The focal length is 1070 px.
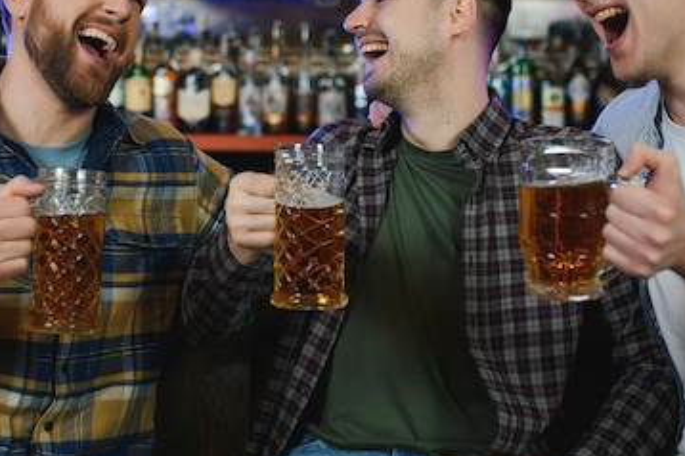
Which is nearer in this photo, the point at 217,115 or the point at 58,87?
the point at 58,87

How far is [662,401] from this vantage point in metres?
1.77

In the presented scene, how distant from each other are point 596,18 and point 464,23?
0.40m

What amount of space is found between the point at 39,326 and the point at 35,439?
303 millimetres

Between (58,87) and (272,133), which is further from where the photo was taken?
(272,133)

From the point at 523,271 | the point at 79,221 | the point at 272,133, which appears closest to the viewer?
the point at 79,221

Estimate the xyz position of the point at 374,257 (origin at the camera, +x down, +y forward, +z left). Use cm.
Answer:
(5, 195, -6)

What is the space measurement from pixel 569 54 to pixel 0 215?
3.54 metres

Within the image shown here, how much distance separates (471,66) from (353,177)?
16.0 inches

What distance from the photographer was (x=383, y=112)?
7.42 ft

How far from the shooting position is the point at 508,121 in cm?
206

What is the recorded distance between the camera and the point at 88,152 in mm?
1949

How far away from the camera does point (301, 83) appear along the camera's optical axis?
450 centimetres

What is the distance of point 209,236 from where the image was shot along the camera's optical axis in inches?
77.8

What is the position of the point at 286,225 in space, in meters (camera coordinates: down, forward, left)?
(0.00, 1.57, 0.08)

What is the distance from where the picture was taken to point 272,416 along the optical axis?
1916mm

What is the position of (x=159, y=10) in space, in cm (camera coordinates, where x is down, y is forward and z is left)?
(-95, 463, 80)

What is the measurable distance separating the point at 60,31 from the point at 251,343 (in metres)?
0.69

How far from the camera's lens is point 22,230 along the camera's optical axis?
146cm

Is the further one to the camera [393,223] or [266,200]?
[393,223]

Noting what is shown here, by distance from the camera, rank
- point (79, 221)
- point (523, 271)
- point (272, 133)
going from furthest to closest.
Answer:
point (272, 133)
point (523, 271)
point (79, 221)

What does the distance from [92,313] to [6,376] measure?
300mm

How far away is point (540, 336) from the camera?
1829 mm
